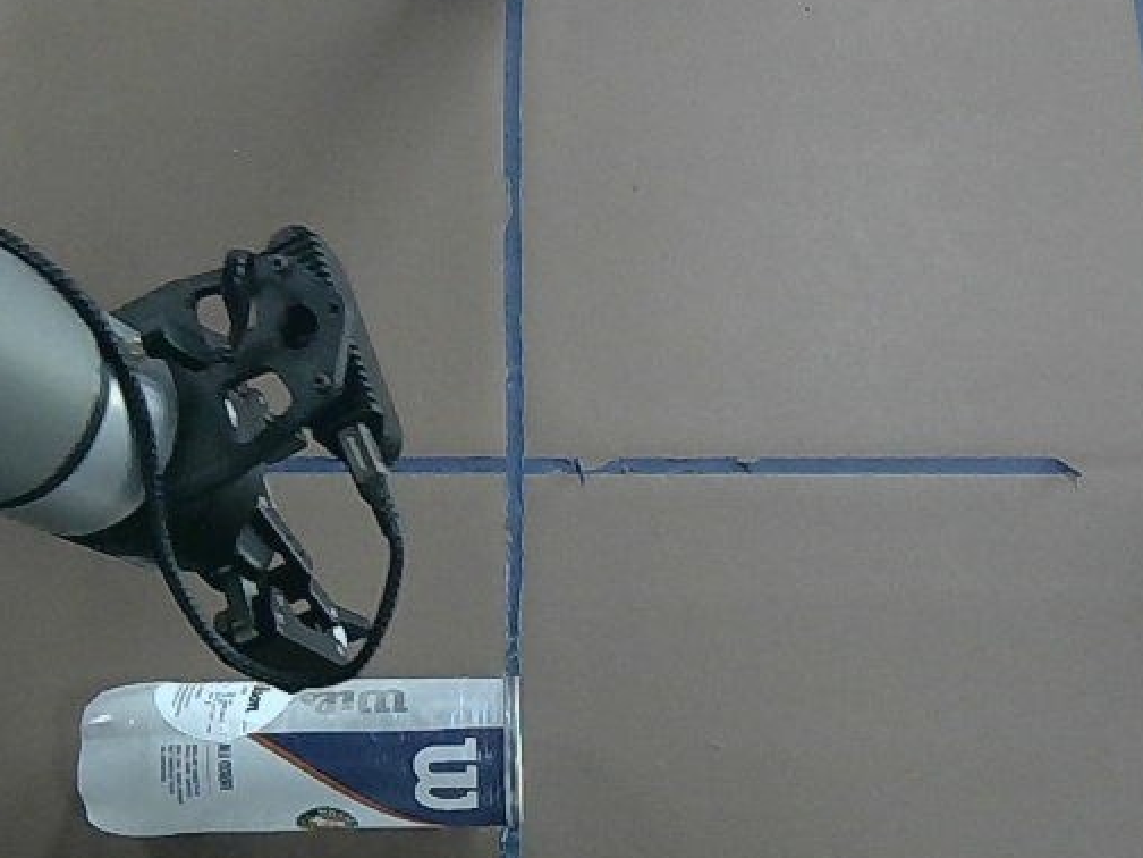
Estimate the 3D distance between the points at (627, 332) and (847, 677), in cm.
24.5
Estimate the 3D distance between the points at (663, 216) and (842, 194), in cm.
11.1
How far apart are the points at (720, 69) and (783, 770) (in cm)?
45.6
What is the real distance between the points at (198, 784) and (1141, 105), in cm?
70.9
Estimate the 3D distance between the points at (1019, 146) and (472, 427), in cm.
38.9
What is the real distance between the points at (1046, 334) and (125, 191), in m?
0.559
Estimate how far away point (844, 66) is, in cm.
99.7
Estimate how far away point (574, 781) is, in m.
0.829
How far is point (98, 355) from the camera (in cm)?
48.3
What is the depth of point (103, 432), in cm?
48.9
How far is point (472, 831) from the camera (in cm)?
81.8
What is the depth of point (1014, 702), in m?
0.853
